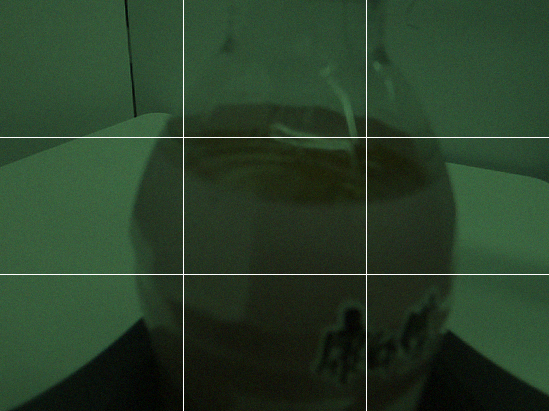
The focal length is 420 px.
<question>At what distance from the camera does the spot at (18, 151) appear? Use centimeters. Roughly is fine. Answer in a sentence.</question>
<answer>The camera is 50 centimeters from the spot at (18, 151).</answer>
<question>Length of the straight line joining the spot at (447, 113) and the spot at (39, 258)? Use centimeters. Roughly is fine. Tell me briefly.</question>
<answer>Roughly 41 centimeters in a straight line.</answer>
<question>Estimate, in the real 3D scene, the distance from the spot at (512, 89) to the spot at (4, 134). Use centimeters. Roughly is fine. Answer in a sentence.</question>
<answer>It comes to 55 centimeters.</answer>
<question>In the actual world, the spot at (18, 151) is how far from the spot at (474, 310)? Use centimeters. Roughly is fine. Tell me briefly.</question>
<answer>Looks like 50 centimeters.</answer>
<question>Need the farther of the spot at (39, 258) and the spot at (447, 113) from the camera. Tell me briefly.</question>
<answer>The spot at (447, 113), I'd say.</answer>
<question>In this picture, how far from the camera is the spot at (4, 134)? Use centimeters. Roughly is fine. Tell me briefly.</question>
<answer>48 centimeters, roughly.</answer>
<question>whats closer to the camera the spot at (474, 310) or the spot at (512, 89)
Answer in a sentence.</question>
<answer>That's the spot at (474, 310).</answer>
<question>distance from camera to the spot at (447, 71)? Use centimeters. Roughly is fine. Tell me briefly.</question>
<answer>Close to 44 centimeters.</answer>
